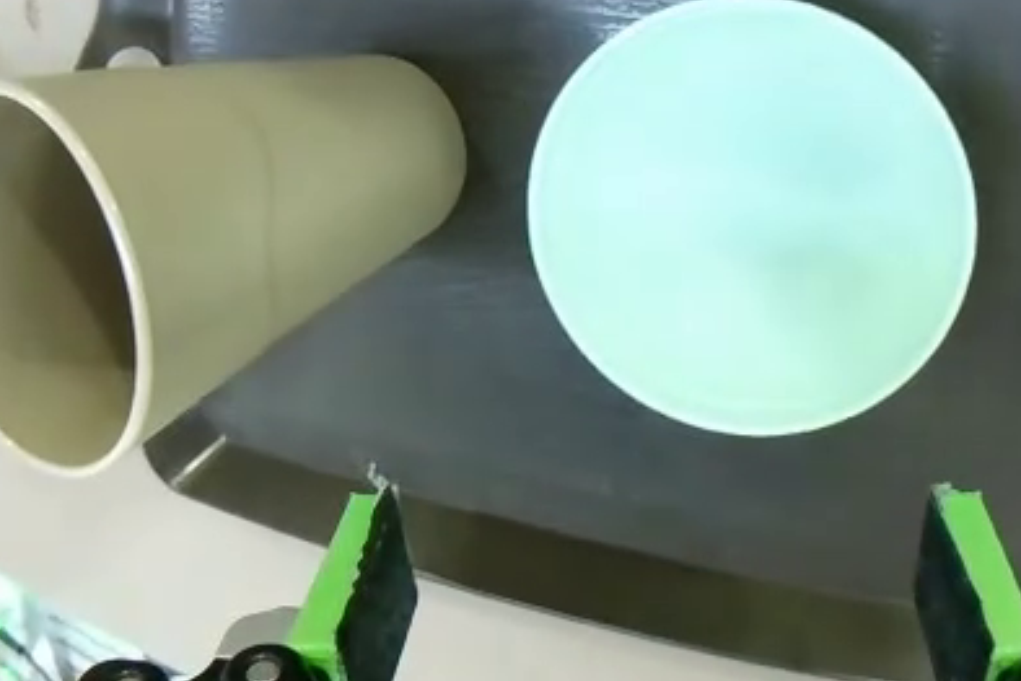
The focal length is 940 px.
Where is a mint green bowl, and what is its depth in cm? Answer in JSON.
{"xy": [747, 213], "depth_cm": 27.7}
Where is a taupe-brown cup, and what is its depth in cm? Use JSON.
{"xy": [149, 252], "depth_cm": 15.7}
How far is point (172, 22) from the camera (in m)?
0.326
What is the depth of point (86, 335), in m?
0.222
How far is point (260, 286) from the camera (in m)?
0.197
